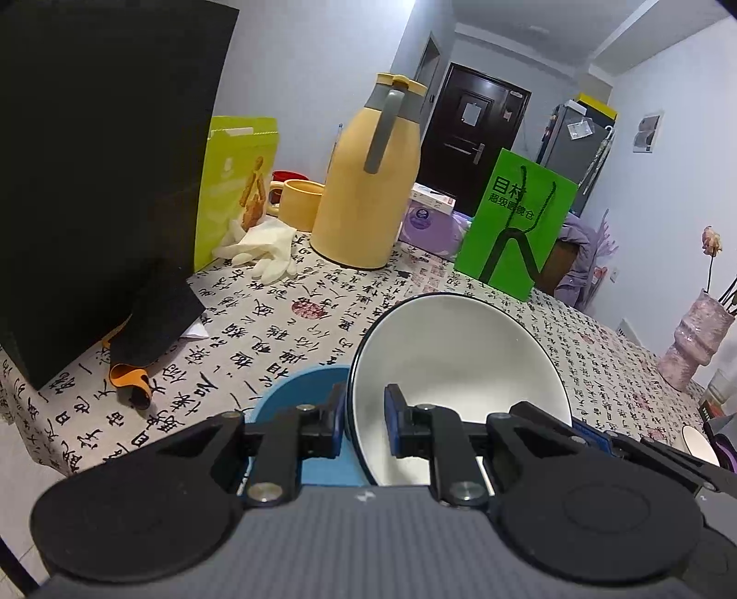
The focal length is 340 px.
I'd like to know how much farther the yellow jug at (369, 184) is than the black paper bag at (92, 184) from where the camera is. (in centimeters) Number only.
29.6
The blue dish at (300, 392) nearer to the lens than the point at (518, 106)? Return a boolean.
true
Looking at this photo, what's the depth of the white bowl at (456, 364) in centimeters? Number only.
18.0
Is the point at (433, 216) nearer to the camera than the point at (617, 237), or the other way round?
point at (433, 216)
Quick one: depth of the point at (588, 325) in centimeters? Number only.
72.5
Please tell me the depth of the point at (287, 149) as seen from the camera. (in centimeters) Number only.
289.9
